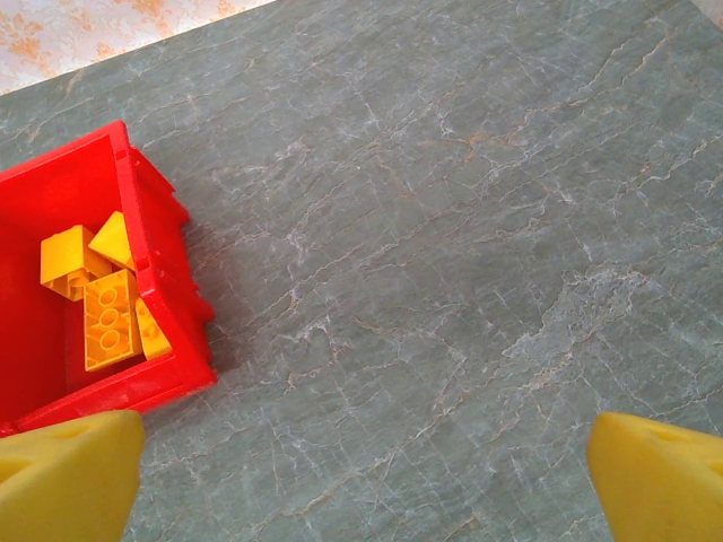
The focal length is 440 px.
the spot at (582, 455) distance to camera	23 cm.
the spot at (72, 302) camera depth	32 cm.
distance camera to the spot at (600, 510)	21 cm.
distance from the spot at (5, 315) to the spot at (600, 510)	35 cm.
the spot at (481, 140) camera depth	33 cm.
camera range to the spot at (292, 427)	26 cm.
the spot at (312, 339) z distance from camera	28 cm.
